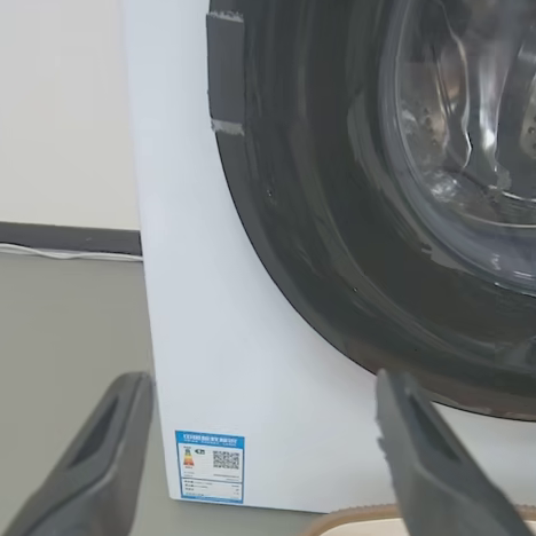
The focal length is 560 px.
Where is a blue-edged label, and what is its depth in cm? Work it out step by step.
Pixel: (211, 451)
Edges: (179, 466), (243, 468)
Span in the image = sqrt((243 - 179)^2 + (468 - 466)^2) = 64 px
True span: about 6.7 cm
Depth = focal length * true span / span in the image = 560 * 6.7 / 64 = 58.6 cm
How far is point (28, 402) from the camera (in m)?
0.756
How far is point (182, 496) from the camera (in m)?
0.617
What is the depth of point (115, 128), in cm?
90.9
